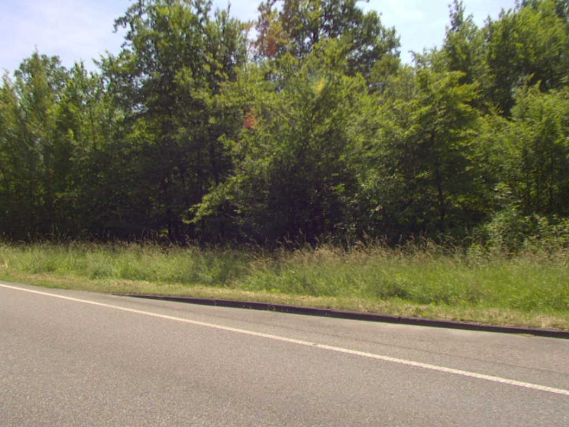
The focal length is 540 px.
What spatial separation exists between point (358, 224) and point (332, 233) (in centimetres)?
94

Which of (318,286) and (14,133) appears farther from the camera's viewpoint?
(14,133)

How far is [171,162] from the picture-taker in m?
20.7

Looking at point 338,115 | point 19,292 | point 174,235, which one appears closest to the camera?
point 19,292

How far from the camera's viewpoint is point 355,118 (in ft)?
61.0

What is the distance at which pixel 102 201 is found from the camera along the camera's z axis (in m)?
24.1

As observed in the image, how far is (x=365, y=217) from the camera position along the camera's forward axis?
15.9 metres

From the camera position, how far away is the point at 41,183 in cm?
2512

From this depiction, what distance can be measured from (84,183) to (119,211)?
2111mm

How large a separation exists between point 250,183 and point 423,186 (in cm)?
508

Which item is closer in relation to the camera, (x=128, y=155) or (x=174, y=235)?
(x=128, y=155)

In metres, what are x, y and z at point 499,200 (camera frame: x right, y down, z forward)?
(6.10, -0.38, 16.18)

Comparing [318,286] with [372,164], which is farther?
[372,164]

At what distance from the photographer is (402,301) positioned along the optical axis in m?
10.7

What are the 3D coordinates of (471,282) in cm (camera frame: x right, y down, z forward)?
(342, 124, 1042)

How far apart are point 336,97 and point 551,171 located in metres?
6.15

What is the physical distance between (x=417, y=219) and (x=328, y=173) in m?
2.93

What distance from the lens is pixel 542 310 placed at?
9491 mm

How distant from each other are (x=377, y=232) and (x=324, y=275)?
143 inches

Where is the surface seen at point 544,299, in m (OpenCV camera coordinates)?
(4.33, 1.40, 9.59)

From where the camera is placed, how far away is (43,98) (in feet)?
81.0

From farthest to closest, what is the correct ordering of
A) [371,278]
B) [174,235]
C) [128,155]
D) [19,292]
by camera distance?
1. [174,235]
2. [128,155]
3. [371,278]
4. [19,292]

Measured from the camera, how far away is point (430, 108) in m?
16.6
